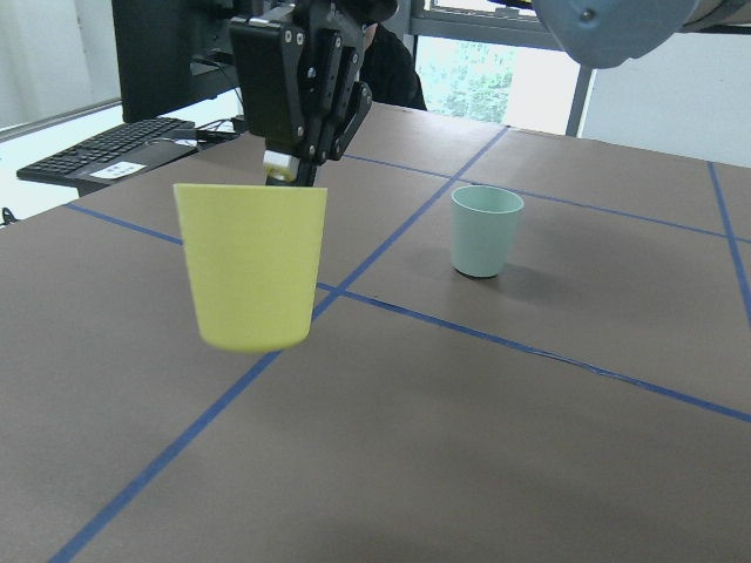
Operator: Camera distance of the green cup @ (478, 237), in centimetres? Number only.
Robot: 59
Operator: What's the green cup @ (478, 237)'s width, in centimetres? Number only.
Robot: 7
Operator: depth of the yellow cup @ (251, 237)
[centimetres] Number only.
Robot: 29
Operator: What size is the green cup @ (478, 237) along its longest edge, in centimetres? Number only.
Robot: 11
